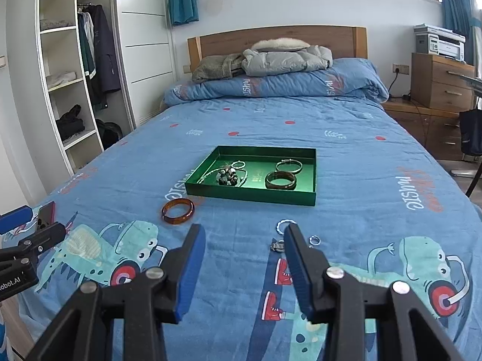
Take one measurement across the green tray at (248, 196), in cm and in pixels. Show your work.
Real span ~ 31.9 cm
Edge pixels: (191, 173), (316, 177)
Span in pixels = sqrt((316 - 191)**2 + (177 - 173)**2) = 125 px
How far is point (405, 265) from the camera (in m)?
0.287
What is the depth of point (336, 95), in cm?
135.7
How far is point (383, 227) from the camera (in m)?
0.372
